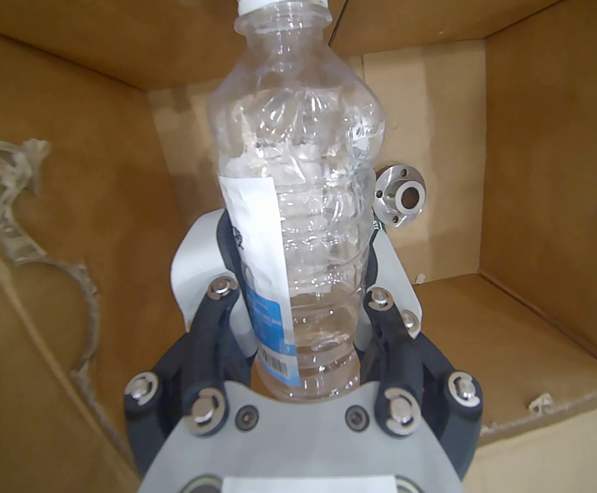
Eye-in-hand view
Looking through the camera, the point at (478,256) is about 27 centimeters away.
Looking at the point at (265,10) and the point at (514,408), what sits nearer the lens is the point at (265,10).
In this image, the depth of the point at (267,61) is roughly 8 centimeters.
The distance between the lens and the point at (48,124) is 12 centimeters.
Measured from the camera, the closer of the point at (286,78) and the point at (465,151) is the point at (286,78).
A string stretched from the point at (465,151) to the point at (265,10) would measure 23 centimeters.
